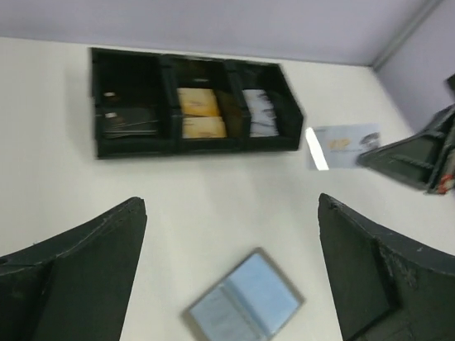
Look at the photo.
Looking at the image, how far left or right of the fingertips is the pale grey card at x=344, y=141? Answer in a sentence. Seen from the wrist camera, the pale grey card at x=344, y=141 is offset from the fingertips by 137 mm to the right.
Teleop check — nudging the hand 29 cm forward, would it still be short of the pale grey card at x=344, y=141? Nope
